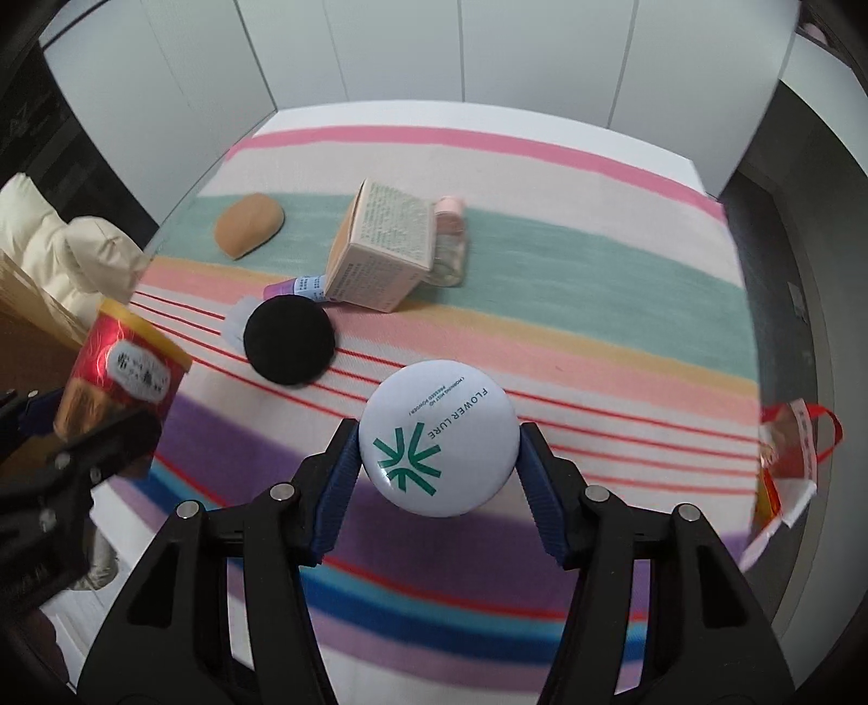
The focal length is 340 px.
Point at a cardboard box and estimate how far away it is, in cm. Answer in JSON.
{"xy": [381, 253], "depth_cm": 15.0}
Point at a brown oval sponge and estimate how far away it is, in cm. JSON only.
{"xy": [251, 221], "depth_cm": 23.2}
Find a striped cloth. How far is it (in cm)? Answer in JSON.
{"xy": [601, 302], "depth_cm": 19.4}
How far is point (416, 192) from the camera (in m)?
0.243
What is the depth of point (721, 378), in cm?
16.4
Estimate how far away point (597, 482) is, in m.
0.152
